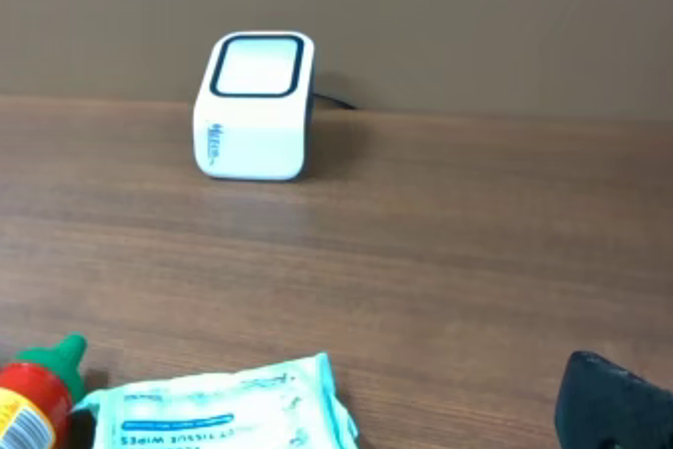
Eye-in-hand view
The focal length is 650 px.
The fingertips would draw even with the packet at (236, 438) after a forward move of 12.6 cm.
